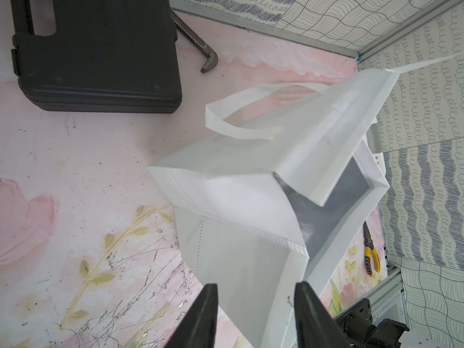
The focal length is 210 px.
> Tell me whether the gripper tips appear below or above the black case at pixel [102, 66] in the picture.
below
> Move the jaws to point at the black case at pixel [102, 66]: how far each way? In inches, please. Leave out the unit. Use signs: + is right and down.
[-8.2, -3.5]
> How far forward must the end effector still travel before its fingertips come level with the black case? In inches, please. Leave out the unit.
9.8
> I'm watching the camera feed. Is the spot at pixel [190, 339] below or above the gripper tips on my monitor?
below
